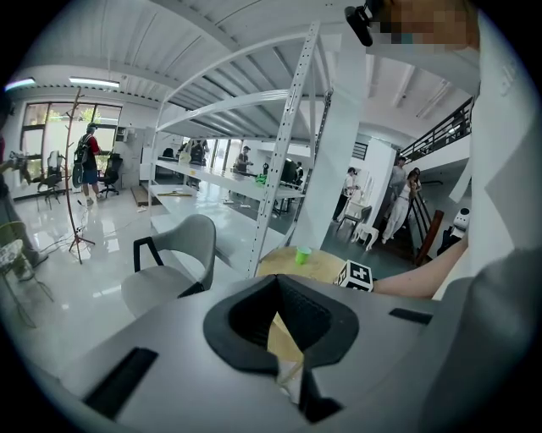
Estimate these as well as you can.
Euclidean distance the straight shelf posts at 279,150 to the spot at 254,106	36.9 cm
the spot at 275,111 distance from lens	58.3 cm
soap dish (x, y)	Can't see any soap dish
